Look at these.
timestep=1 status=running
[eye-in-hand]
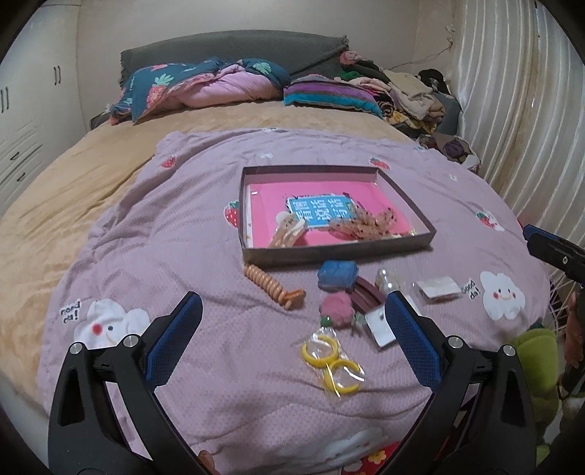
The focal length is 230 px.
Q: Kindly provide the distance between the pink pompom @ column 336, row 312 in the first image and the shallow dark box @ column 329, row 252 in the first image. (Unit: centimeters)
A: 8.7 centimetres
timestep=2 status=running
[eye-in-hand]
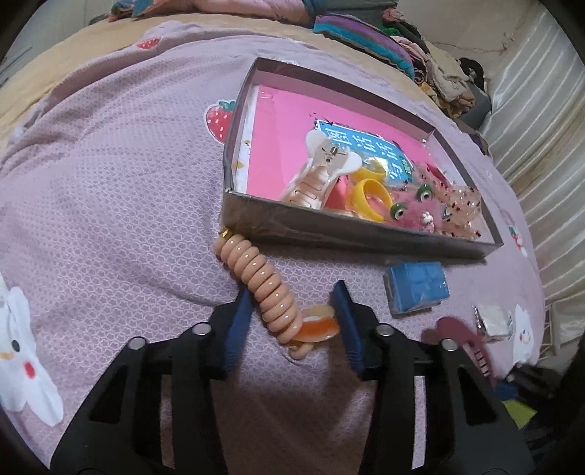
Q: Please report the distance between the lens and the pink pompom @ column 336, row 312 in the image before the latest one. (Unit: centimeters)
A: 22.3 centimetres
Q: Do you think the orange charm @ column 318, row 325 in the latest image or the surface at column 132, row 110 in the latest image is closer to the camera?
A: The orange charm @ column 318, row 325 in the latest image
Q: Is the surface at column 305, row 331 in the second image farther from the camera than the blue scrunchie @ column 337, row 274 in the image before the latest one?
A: No
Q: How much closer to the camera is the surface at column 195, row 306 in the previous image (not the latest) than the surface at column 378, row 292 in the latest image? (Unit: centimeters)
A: 3.8 centimetres
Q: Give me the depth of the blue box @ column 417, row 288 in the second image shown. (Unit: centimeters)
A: 12.3 centimetres
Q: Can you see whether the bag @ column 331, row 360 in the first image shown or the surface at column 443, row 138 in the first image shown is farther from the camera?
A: The surface at column 443, row 138 in the first image shown
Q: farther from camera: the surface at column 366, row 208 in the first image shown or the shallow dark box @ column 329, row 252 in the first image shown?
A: The surface at column 366, row 208 in the first image shown
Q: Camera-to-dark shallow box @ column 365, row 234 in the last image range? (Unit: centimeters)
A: 12.2 centimetres
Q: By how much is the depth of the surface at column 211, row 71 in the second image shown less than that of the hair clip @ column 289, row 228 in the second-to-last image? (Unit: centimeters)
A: 9.6 centimetres
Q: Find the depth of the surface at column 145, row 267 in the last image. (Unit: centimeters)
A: 9.5 centimetres
